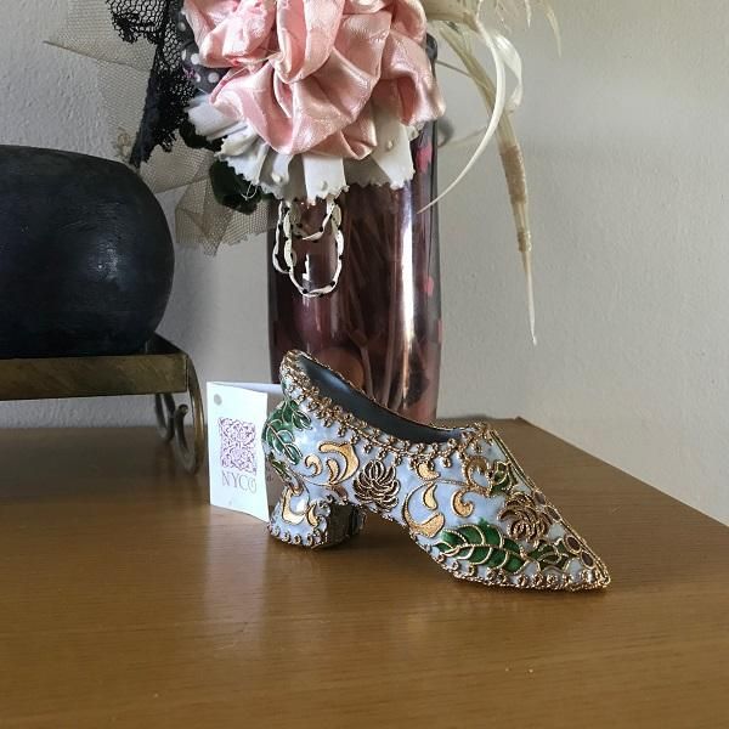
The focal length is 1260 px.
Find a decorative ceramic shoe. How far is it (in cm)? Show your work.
Pixel: (414, 487)
Opposite edges: (266, 422), (609, 577)
Size in pixels = sqrt((609 - 266)^2 + (577 - 422)^2) = 376 px
Actual size ≈ 12.7 cm
Depth = focal length * actual size / size in pixels = 1260 * 12.7 / 376 = 42.6 cm
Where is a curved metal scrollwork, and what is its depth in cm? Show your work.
Pixel: (177, 423)
Opposite edges: (187, 360), (188, 472)
Size in pixels = sqrt((188 - 187)^2 + (472 - 360)^2) = 112 px
Actual size ≈ 5.0 cm
Depth = focal length * actual size / size in pixels = 1260 * 5.0 / 112 = 56.2 cm
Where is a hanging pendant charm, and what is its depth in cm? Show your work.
Pixel: (297, 232)
Opposite edges: (295, 203), (308, 298)
Size in pixels = sqrt((308 - 295)^2 + (298 - 203)^2) = 96 px
Actual size ≈ 3.8 cm
Depth = focal length * actual size / size in pixels = 1260 * 3.8 / 96 = 49.9 cm
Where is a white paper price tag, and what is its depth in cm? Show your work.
Pixel: (239, 446)
Opposite edges: (238, 383), (242, 510)
Size in pixels = sqrt((242 - 238)^2 + (510 - 383)^2) = 127 px
Actual size ≈ 5.0 cm
Depth = focal length * actual size / size in pixels = 1260 * 5.0 / 127 = 49.6 cm
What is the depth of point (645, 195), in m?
0.704
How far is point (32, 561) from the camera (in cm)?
43.5
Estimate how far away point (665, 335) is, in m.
0.721
